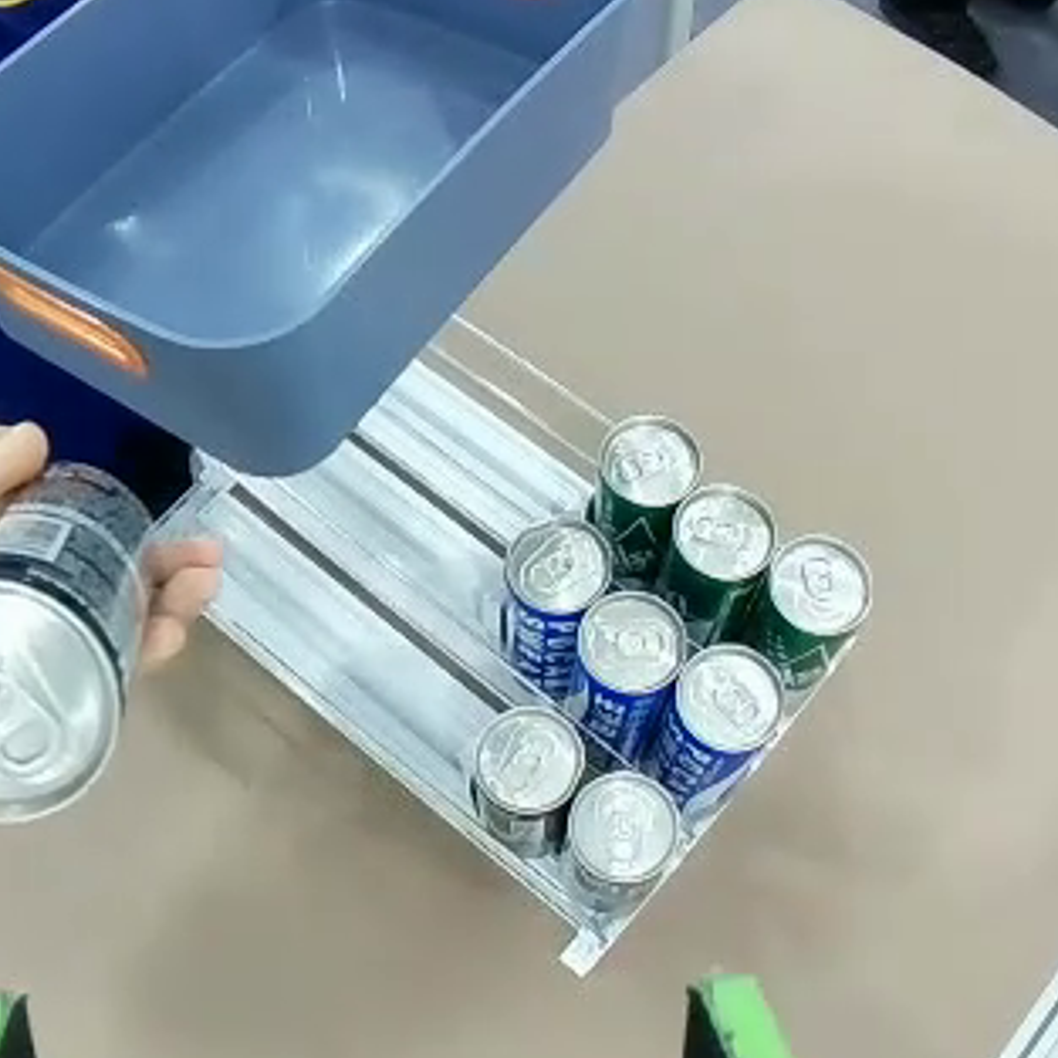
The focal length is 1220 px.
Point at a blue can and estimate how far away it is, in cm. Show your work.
Pixel: (633, 640)
Endpoints: (580, 656), (668, 691)
Apparent size = sqrt((668 - 580)^2 + (691 - 656)^2) = 95 px
Physical size ≈ 4.4 cm
Depth = focal length * physical size / apparent size = 1220 * 4.4 / 95 = 56.5 cm
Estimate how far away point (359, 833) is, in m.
0.68
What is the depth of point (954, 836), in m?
0.64
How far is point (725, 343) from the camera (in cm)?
77.3
